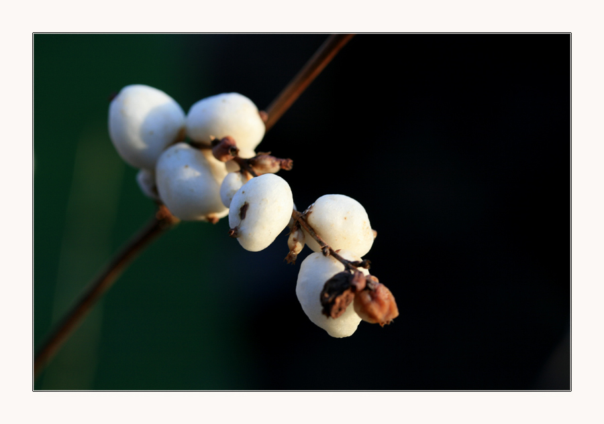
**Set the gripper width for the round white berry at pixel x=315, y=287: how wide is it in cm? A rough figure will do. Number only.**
1

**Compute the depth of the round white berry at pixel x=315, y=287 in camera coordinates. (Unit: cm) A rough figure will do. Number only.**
9

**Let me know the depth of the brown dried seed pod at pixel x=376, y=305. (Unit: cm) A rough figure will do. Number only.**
8

